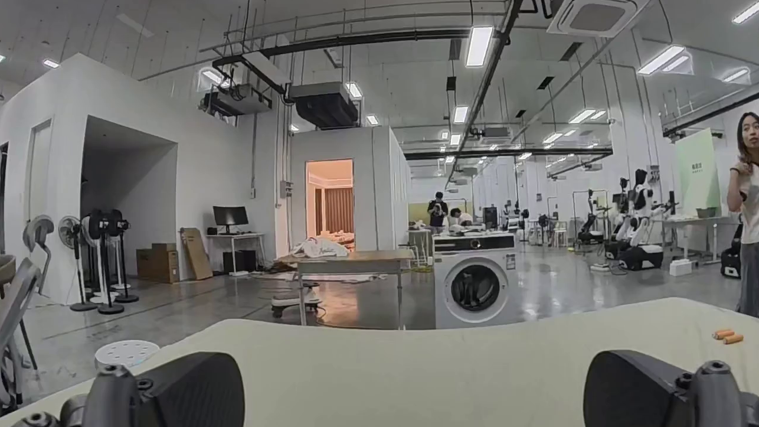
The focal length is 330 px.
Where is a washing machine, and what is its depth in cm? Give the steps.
Position in the image: (473, 267)
Endpoints: (434, 280), (514, 279)
Apparent size = sqrt((514 - 434)**2 + (280 - 279)**2) = 80 px
Real size ~ 58.5 cm
Depth = focal length * real size / apparent size = 330 * 58.5 / 80 = 241.3 cm
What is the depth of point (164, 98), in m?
4.415
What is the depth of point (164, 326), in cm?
242.8
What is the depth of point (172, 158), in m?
4.746
